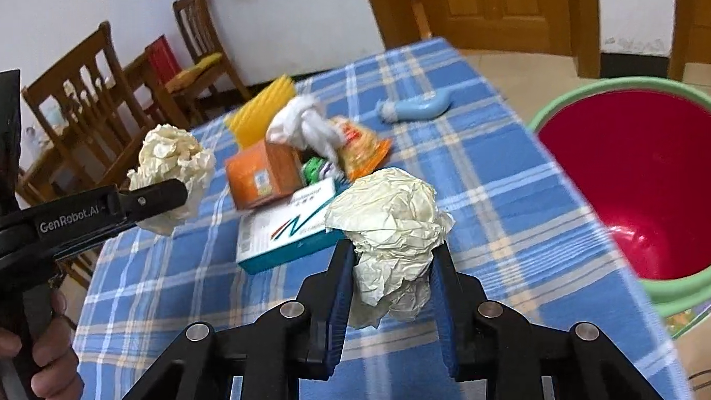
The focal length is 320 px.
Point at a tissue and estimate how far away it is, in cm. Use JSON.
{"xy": [389, 215], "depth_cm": 11.1}
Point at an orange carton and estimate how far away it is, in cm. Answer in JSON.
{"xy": [265, 173], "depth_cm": 22.4}
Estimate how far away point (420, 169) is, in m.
0.253
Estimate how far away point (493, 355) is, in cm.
6.4
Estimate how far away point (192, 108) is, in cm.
147.9
